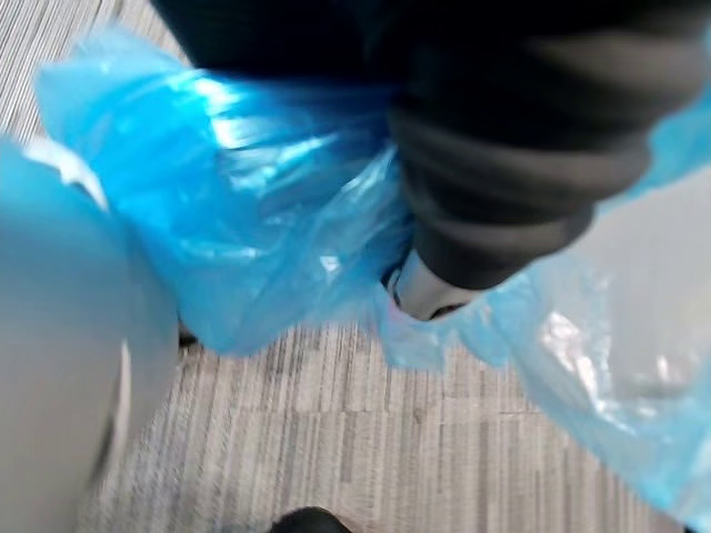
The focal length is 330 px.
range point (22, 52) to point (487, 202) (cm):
73
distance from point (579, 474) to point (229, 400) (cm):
99
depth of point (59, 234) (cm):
9
